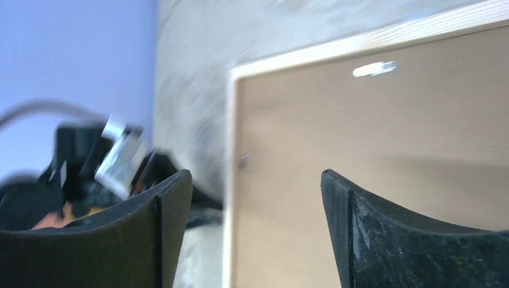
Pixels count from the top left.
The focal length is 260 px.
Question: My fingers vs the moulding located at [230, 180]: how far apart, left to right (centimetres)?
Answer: left: 4.0

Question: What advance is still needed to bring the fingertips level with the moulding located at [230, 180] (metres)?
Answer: 0.120

